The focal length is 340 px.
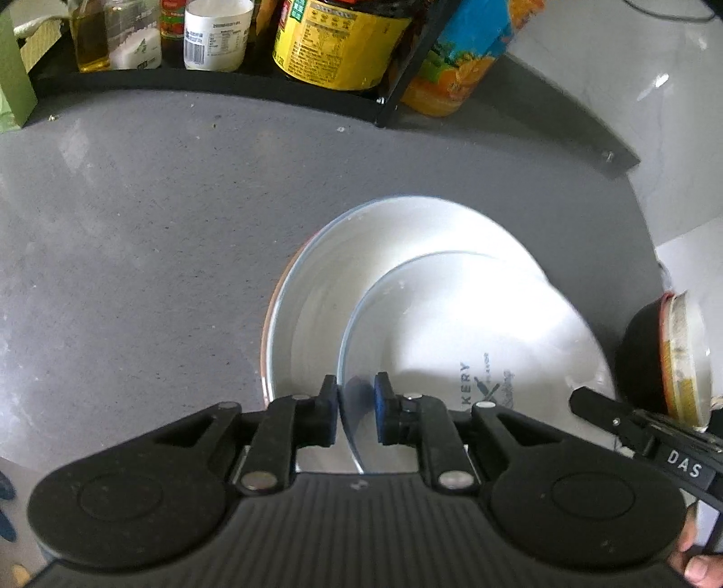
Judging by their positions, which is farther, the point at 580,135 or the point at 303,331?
the point at 580,135

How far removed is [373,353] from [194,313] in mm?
106

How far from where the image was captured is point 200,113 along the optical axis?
22.1cm

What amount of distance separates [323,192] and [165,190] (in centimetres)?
11.4

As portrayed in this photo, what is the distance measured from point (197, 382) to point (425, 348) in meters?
0.133

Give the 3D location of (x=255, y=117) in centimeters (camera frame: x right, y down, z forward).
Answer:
(-8.3, -14.7, 23.7)

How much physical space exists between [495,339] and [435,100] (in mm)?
233

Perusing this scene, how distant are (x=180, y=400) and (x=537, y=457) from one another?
0.571 feet

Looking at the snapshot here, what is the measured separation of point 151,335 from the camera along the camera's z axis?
168mm

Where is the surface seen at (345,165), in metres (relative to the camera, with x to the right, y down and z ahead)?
(-0.009, -0.104, 0.249)

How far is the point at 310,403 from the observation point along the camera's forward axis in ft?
0.337

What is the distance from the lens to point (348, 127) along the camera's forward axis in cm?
26.4

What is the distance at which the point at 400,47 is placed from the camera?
0.227 metres

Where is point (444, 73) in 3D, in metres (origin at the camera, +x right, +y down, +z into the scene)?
(0.079, -0.203, 0.247)

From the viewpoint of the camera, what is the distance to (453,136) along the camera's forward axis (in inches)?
12.26

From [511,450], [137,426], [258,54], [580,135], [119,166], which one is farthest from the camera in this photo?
[580,135]

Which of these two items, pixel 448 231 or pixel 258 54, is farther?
pixel 258 54

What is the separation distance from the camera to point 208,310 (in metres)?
0.184

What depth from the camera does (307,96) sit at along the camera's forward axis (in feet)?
0.793

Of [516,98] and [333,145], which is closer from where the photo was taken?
[333,145]

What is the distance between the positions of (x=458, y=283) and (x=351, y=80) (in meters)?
0.182

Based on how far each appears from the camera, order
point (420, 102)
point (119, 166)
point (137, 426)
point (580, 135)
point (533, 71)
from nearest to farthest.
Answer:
point (137, 426), point (119, 166), point (420, 102), point (533, 71), point (580, 135)

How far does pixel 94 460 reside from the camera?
0.051 m
